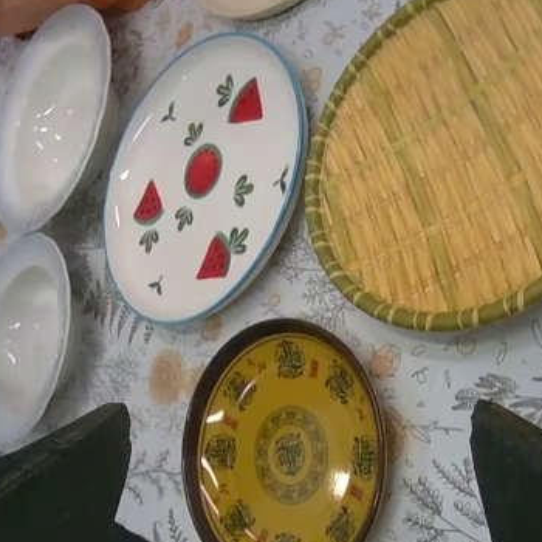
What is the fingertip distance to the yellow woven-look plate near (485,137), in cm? 20
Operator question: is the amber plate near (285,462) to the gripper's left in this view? yep
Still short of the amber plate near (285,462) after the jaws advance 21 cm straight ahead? nope
